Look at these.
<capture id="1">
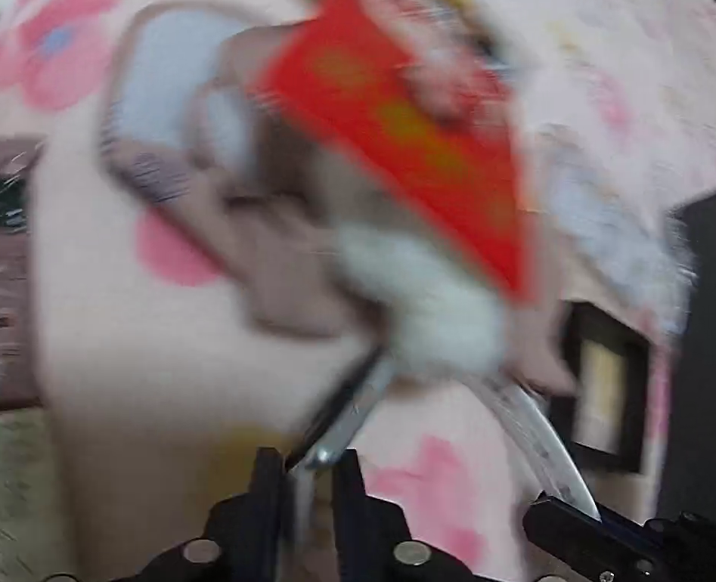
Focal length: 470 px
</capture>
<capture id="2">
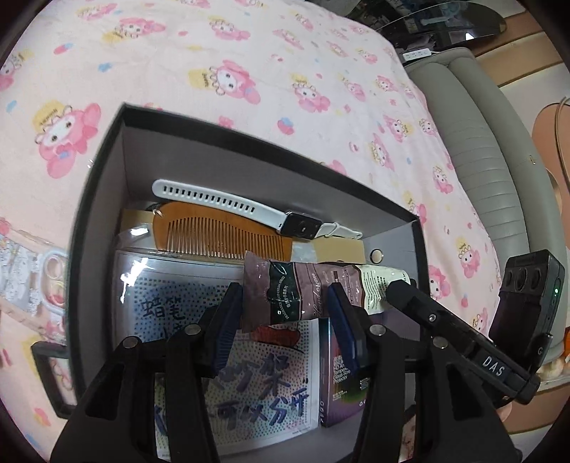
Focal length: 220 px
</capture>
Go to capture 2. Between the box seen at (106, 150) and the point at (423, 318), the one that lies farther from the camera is the point at (423, 318).
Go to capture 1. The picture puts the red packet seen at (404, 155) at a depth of 117 millimeters.
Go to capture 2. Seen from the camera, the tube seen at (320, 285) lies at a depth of 132 millimeters.
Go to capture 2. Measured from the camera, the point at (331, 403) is 170 millimeters away.
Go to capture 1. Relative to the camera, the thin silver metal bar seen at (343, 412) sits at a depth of 121 millimeters.
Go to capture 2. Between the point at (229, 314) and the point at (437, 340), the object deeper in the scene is the point at (229, 314).
